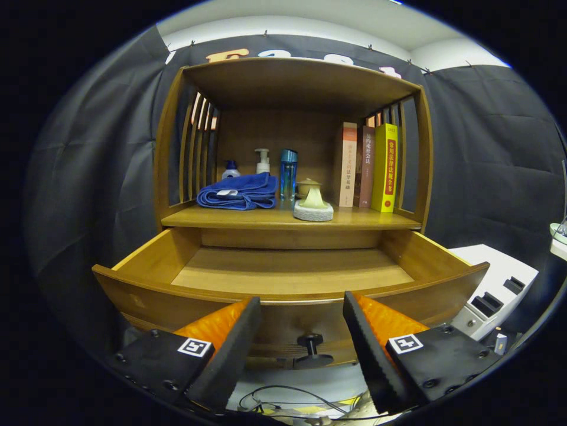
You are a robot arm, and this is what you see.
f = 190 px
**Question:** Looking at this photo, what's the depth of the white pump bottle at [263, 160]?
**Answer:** 61.1cm

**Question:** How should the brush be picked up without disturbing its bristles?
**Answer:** Grip it by the knob on top and lift it straight up, keeping the bristles clear of other things.

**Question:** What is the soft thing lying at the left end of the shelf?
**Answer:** A blue cloth or towel

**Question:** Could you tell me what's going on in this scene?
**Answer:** A two-fingered gripper with orange pads faces a wooden cabinet whose drawer is pulled open and looks empty. The shelf above holds a folded cloth, some bottles, a brush and a few upright books. Dark fabric hangs around the cabinet as a backdrop.

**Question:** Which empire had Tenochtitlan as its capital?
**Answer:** Tenochtitlan was the capital of the Aztec Empire.

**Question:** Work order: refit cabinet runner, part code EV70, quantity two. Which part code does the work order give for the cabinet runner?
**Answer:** EV70

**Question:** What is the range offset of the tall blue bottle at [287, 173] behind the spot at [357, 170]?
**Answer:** 8.2cm

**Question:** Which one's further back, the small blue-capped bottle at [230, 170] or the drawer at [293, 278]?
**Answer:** the small blue-capped bottle

